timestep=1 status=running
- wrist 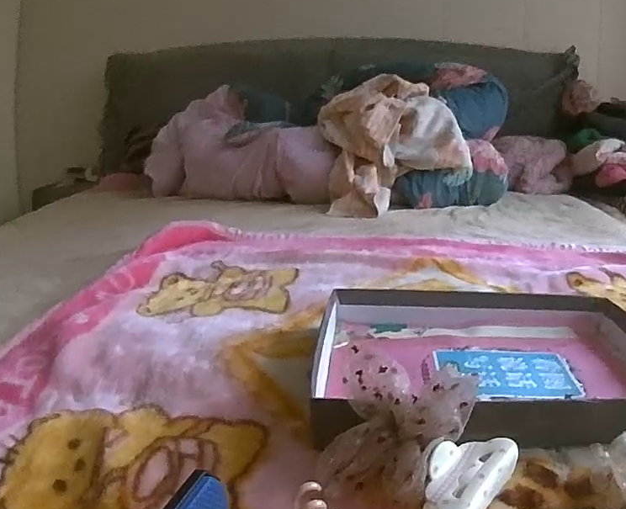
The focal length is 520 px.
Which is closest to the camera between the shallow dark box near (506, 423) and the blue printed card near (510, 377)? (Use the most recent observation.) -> shallow dark box
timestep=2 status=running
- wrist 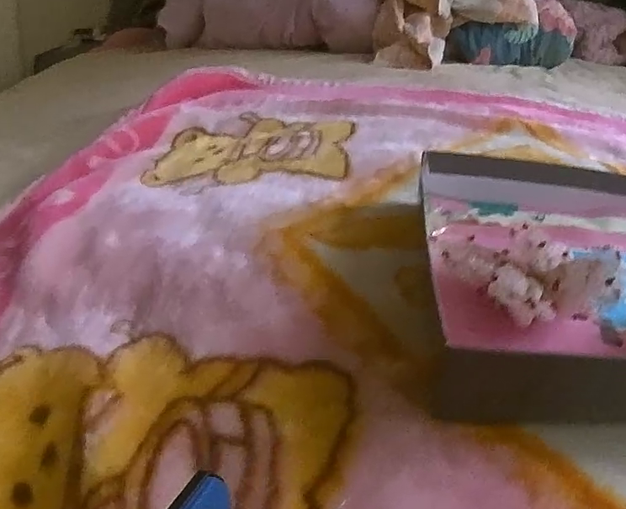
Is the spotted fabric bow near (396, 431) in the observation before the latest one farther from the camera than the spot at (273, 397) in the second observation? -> Yes.
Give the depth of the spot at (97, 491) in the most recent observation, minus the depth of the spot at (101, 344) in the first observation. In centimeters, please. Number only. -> -32.6
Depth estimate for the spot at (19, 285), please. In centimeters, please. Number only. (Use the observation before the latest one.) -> 80.6
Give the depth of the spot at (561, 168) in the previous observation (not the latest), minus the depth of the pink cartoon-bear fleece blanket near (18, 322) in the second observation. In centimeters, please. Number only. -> 147.9
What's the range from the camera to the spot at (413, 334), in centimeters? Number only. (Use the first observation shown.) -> 50.3
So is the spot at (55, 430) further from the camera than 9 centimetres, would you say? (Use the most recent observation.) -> Yes.
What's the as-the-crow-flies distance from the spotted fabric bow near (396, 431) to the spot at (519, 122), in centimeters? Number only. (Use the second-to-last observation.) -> 197.8
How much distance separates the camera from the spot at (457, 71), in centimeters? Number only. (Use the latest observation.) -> 99.1
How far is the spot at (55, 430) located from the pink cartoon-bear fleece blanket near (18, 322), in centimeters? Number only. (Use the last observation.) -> 10.8
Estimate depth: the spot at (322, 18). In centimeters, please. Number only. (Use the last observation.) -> 115.6
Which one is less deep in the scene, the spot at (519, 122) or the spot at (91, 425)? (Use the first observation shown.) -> spot at (91, 425)
